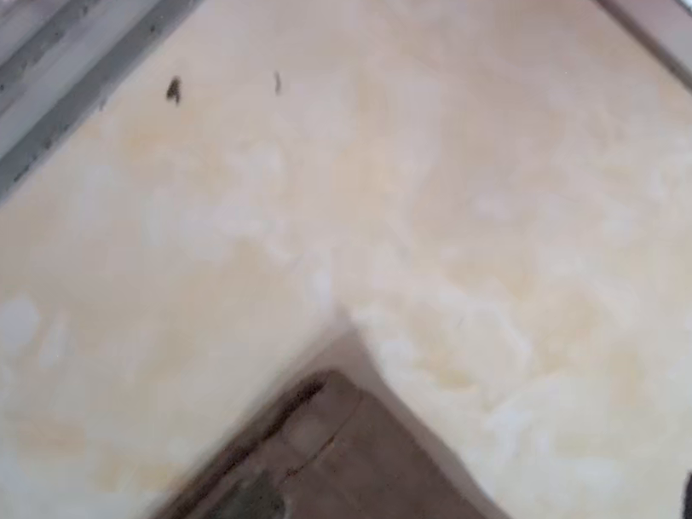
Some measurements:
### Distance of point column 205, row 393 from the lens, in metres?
Somewhere near 0.199 m.

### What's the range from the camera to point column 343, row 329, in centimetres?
Close to 19.8 cm.

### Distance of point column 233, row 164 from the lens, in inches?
Estimated at 7.9 in.

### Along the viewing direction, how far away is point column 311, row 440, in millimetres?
Roughly 197 mm from the viewpoint.

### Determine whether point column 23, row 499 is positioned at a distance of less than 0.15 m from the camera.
No.

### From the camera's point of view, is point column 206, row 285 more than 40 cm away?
No.

